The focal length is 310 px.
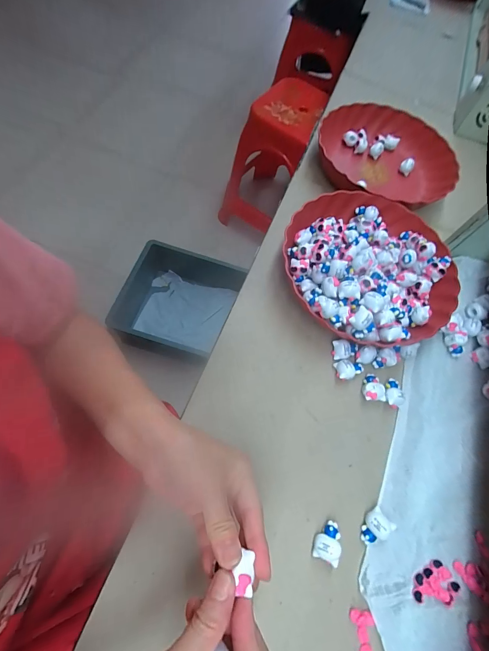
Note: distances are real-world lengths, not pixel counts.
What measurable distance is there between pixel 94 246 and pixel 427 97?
5.389 ft

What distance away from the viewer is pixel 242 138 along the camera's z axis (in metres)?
1.031

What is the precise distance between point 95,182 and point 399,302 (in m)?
1.586

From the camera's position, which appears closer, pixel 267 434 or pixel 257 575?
pixel 257 575

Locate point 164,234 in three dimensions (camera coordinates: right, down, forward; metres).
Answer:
(-0.462, -0.522, 1.760)

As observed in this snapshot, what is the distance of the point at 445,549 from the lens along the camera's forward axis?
0.312m

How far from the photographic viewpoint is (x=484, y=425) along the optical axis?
0.367 meters

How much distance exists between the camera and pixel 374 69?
717 millimetres

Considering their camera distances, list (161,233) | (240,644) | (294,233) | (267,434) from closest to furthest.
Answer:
1. (240,644)
2. (267,434)
3. (294,233)
4. (161,233)

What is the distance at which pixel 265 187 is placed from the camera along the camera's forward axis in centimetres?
149.8

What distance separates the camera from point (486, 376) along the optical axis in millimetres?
398

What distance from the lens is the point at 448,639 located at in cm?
28.3

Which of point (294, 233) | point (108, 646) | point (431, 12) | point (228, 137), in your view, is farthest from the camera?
point (228, 137)

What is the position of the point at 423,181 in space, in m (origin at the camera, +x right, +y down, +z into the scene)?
(0.323, -0.261, 0.553)

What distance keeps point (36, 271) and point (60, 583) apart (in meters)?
0.270

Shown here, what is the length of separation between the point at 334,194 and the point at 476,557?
1.535 ft

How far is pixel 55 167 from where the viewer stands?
1451 millimetres

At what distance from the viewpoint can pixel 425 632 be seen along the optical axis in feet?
0.934

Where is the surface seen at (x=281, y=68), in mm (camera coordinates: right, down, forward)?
(179, -1231, 1463)

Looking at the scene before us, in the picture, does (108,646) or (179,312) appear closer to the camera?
(108,646)

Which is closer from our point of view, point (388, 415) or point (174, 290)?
point (388, 415)

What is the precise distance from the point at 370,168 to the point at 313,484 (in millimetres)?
539

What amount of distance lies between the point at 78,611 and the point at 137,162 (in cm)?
153.4
